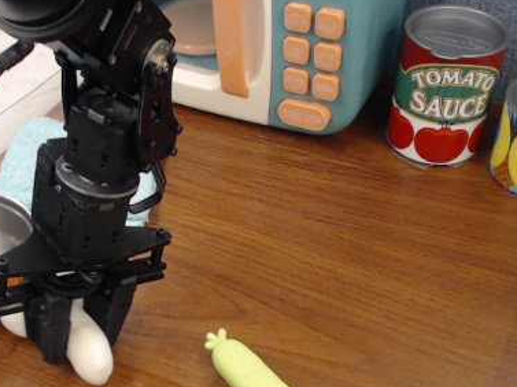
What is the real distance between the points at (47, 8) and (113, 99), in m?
0.108
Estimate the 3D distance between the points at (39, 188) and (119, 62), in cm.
10.9
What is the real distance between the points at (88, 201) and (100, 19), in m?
0.093
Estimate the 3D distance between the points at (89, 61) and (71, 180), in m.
0.079
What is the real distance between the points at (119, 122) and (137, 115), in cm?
1.1
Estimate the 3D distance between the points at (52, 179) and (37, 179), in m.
0.016
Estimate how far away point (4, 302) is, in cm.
40.5
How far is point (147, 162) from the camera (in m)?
0.387
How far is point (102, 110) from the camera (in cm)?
37.3
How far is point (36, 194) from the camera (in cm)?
42.1
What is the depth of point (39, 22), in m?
0.278
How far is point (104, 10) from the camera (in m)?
0.314
